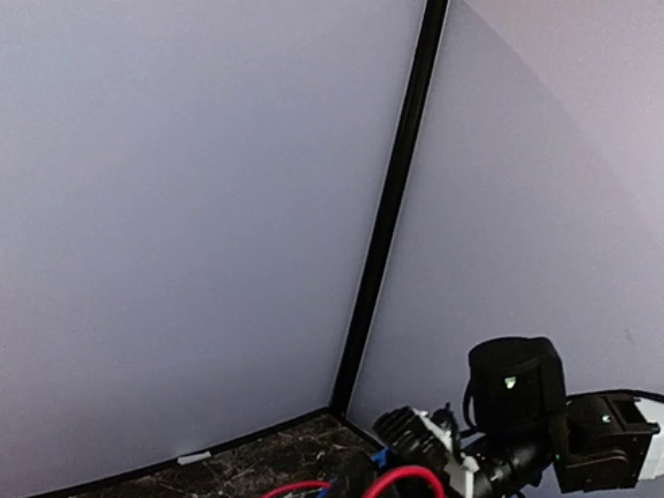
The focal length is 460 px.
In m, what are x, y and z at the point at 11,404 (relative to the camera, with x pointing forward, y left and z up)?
(0.495, 0.431, -0.205)

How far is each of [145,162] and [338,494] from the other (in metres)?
0.548

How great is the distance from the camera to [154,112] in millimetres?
535

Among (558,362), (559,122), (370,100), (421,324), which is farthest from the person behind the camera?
(421,324)

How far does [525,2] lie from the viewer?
0.694 metres

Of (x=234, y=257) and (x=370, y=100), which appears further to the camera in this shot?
(x=370, y=100)

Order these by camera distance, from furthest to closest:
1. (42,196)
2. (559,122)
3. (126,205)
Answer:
(559,122) > (126,205) > (42,196)

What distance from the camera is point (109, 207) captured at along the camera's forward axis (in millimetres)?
534

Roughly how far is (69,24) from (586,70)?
736mm

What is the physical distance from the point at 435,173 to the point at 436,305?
9.87 inches

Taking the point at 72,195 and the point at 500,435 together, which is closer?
the point at 500,435

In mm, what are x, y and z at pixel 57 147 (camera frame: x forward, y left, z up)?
(462, 317, 116)

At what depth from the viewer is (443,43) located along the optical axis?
2.704ft

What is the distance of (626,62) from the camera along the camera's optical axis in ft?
1.914

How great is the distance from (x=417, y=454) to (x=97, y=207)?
468 mm

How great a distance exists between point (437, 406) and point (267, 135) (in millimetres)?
598

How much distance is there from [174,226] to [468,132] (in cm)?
53.0

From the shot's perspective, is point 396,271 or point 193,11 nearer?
point 193,11

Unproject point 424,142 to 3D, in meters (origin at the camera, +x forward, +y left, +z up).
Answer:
(0.869, -0.178, 0.206)

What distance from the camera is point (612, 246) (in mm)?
624

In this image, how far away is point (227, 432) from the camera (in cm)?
80.7

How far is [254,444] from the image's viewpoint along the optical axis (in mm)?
801

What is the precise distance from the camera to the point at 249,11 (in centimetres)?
57.2
